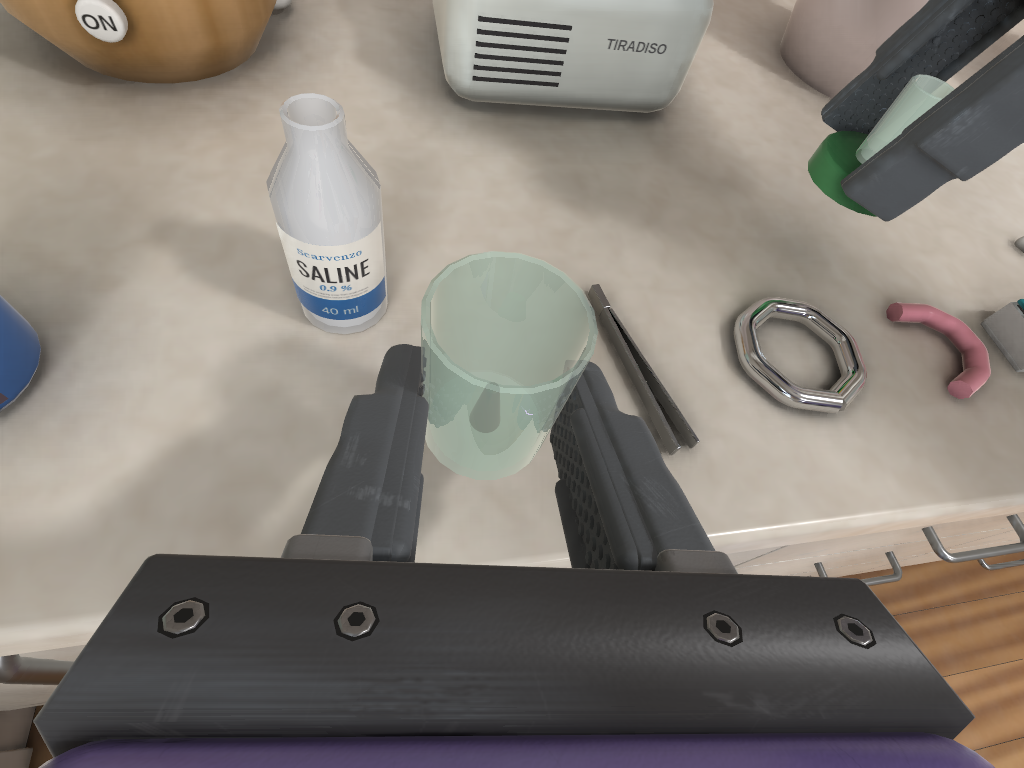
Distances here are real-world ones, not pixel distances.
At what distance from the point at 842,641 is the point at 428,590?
51mm

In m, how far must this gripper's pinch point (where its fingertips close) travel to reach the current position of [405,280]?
0.103

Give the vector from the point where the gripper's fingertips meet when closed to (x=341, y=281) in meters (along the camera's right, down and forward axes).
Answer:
(-0.055, -0.040, 0.033)

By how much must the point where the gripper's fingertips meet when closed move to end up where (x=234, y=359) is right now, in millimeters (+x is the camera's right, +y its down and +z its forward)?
(-101, -12, 46)

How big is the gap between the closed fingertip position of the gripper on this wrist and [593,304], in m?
0.107

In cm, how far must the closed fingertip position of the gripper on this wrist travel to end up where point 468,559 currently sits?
6.1

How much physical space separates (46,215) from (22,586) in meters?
0.158

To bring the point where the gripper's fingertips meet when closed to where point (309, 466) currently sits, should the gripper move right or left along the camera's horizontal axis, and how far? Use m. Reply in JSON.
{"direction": "left", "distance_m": 0.066}

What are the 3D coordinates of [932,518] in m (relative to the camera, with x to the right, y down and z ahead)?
(0.181, 0.058, 0.222)

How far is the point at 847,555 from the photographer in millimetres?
684

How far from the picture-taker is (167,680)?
0.049m

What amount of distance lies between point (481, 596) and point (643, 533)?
0.039 metres

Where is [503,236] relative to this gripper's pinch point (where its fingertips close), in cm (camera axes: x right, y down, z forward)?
(0.2, -7.7, 10.4)

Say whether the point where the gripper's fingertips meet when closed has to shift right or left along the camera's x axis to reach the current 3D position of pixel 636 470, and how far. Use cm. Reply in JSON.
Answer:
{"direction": "right", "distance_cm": 3.1}

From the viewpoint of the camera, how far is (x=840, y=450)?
8.79 inches

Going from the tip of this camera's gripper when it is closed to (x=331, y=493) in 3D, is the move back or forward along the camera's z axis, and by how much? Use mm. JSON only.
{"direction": "back", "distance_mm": 66}

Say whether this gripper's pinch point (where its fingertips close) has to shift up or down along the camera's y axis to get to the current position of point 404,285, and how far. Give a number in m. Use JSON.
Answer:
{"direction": "up", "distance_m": 0.047}

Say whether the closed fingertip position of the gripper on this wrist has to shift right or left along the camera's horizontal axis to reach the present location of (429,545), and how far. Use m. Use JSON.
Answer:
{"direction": "left", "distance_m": 0.022}

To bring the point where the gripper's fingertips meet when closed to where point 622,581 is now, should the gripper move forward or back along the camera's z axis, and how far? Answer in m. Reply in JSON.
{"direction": "back", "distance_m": 0.087}

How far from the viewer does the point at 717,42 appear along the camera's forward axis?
16.00 inches
